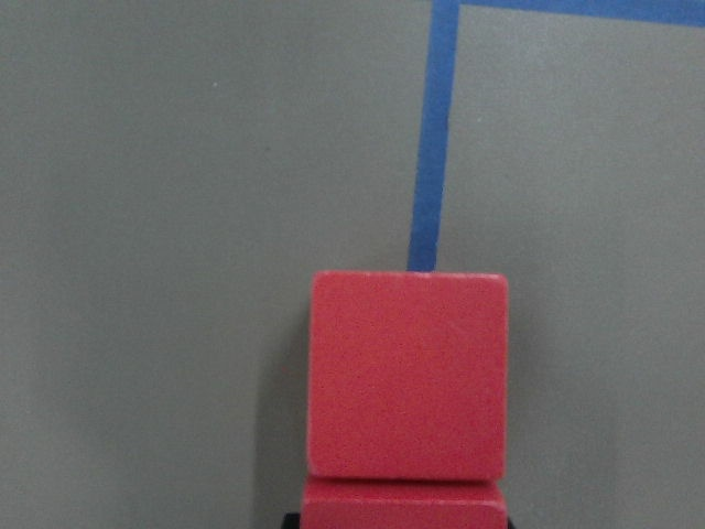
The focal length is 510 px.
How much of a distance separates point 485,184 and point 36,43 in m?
0.17

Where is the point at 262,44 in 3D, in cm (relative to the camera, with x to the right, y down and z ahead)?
(-3.2, -7.7, 17.9)

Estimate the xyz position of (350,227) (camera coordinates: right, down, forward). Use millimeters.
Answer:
(-1, -12, 177)

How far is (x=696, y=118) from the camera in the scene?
17.9 cm

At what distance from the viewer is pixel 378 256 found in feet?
0.58

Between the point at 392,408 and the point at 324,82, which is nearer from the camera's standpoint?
the point at 392,408

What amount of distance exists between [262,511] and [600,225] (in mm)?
152

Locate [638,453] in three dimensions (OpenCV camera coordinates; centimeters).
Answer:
(9.8, 6.6, 17.4)

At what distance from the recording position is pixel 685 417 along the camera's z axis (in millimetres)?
175

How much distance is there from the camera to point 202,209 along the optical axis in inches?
6.95

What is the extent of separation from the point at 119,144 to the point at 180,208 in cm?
3.1

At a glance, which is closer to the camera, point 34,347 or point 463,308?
point 463,308

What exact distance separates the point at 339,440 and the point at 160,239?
0.314 ft

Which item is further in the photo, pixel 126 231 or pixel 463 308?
pixel 126 231

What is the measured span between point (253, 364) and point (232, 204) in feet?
0.18

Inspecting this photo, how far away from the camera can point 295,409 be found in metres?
0.17

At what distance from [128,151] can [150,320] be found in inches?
2.33

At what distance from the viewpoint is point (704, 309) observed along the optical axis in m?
0.18

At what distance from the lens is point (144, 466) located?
0.17 meters

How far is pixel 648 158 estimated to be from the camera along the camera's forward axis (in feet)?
0.58

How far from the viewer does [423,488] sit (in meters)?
0.12
